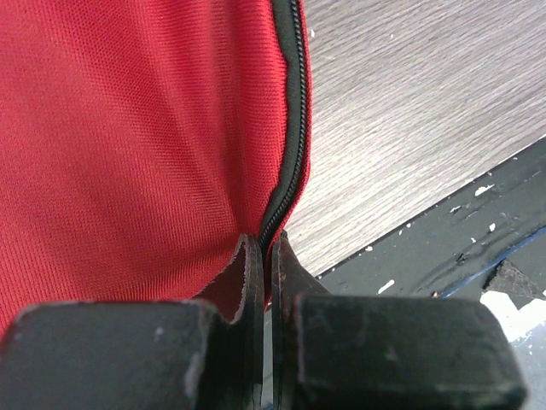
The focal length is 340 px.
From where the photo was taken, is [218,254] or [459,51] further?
[459,51]

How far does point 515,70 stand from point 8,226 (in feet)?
0.993

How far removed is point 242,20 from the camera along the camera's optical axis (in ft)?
0.416

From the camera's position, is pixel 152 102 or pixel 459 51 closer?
pixel 152 102

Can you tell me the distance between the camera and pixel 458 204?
224mm

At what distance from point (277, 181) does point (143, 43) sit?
0.291ft

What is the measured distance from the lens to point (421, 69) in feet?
0.670

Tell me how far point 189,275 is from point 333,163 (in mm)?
103

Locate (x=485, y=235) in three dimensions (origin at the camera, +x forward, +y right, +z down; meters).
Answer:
(0.233, 0.149, 0.020)

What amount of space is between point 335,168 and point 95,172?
0.422ft

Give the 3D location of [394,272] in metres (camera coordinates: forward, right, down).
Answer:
(0.220, 0.080, 0.044)

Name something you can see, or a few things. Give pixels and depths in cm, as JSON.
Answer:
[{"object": "black zipper", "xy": [294, 111], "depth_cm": 12.2}]

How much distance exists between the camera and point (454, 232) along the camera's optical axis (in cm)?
22.7

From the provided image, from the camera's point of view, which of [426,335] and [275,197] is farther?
[275,197]

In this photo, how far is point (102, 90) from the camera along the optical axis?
0.147 meters

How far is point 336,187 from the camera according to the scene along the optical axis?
20.3cm

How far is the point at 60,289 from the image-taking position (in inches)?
6.09

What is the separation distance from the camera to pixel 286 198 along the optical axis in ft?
0.417
